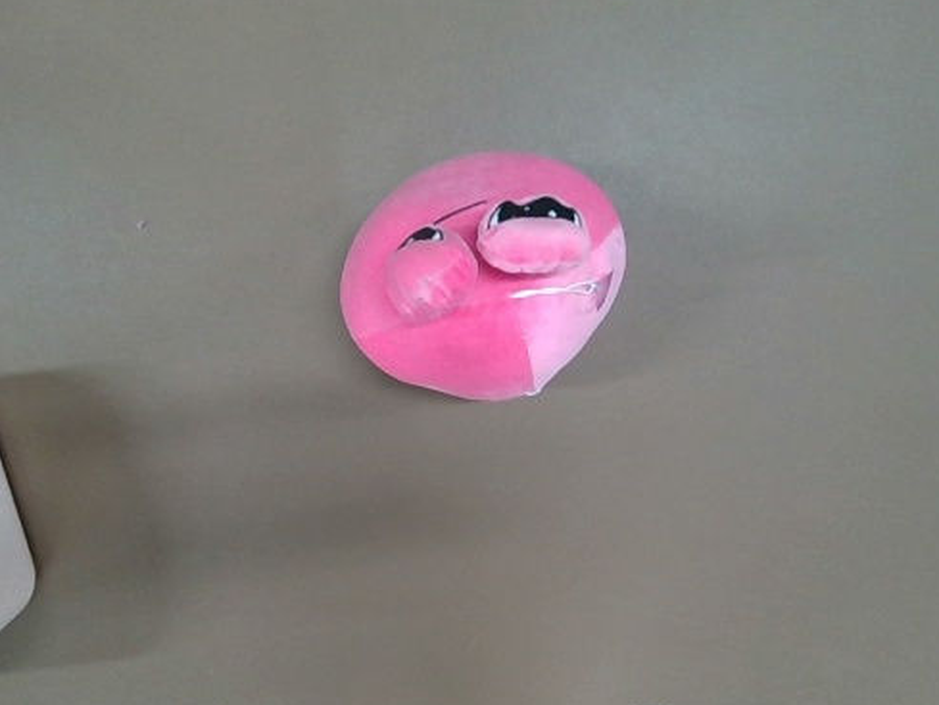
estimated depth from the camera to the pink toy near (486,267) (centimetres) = 39.4
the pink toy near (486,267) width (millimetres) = 174
